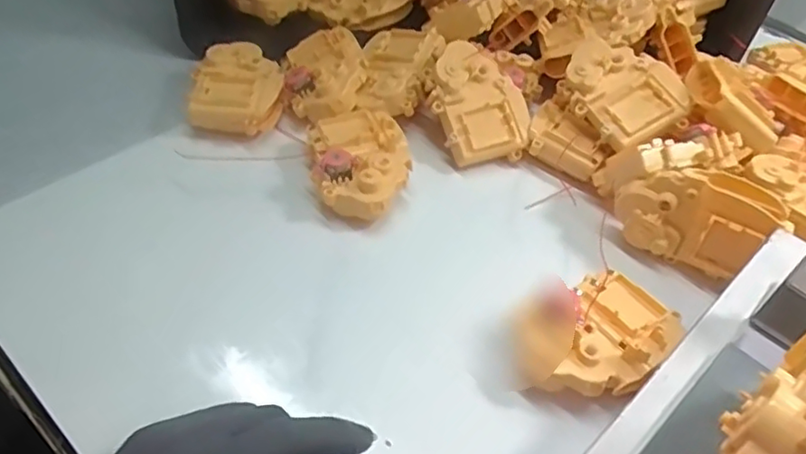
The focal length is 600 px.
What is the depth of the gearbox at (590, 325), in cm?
36.3
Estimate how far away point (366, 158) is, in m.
0.428
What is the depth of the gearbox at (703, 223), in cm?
41.2
